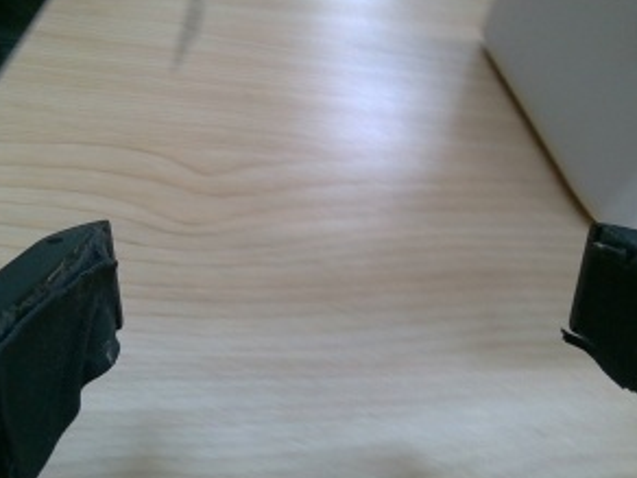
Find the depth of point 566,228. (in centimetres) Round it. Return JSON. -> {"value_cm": 20}
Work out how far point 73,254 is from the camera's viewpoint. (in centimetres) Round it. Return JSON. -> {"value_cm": 7}
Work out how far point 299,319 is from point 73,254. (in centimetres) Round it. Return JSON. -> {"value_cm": 8}
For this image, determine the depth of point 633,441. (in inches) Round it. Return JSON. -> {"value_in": 6}
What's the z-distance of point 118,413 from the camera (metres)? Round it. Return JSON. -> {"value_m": 0.12}
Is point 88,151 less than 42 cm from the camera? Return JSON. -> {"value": true}
